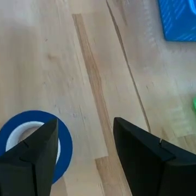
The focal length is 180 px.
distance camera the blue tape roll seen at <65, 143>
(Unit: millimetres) 140 millimeters.
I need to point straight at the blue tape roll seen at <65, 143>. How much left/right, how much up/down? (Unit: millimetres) 16 millimeters left / 28 millimeters down.
